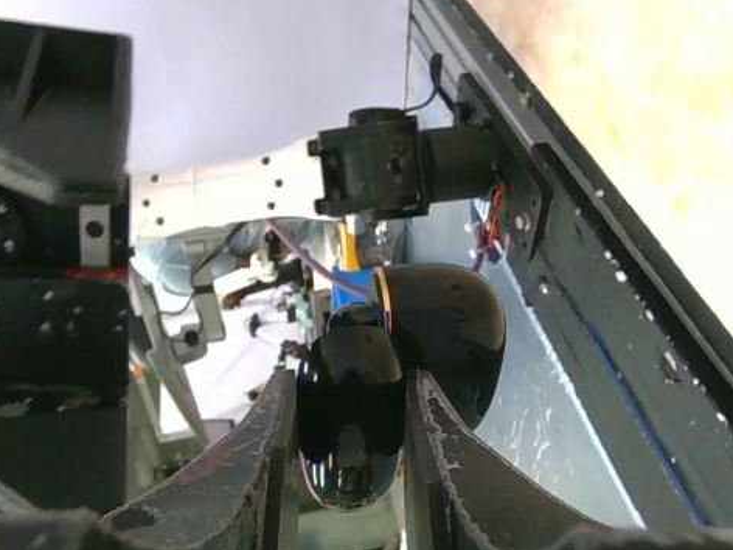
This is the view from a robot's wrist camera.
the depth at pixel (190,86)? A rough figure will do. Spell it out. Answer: Eighty centimetres.
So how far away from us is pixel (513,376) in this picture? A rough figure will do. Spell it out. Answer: Sixty-one centimetres.
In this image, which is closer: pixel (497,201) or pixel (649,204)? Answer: Pixel (649,204).
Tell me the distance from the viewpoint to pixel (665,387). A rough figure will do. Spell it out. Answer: Thirty-seven centimetres.
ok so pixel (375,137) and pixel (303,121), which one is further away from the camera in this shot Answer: Pixel (303,121).
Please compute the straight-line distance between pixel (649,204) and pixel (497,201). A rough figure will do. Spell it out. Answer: Twenty centimetres.
